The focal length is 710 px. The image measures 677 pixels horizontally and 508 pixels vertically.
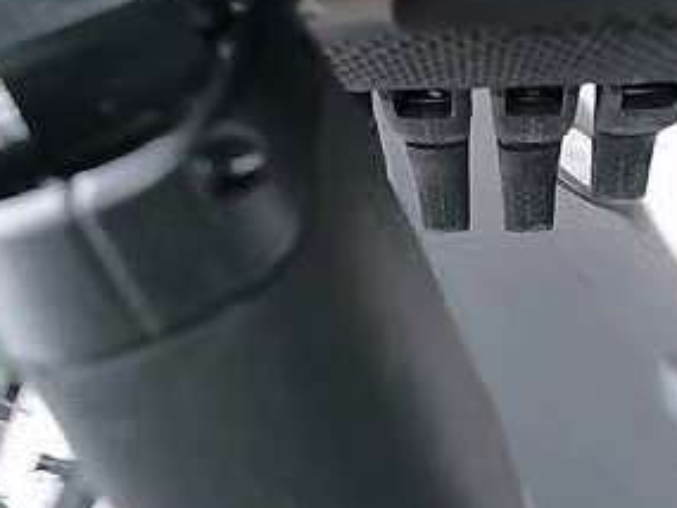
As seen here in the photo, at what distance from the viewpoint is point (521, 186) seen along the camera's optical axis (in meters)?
0.158

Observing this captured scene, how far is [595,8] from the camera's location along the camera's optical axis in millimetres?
62

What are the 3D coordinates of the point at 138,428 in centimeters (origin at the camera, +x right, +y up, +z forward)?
(-1.8, -1.6, 6.8)

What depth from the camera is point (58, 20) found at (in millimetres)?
58

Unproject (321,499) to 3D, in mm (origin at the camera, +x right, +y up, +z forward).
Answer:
(-2, -24, 69)

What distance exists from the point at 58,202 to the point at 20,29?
0.013 metres

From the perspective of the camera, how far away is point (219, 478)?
6.9cm

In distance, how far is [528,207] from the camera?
16.5cm

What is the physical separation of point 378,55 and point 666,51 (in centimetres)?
3.1

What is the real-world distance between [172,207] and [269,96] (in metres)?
0.012

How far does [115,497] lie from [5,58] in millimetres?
42

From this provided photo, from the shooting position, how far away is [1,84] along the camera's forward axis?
0.060 meters

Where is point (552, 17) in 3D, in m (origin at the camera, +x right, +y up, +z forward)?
(0.020, 0.022, 0.065)

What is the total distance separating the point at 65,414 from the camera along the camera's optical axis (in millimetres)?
70

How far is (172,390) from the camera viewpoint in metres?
0.066

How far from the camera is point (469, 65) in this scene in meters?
0.086

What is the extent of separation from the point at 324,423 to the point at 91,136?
3.1 centimetres

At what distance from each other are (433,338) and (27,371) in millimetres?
39
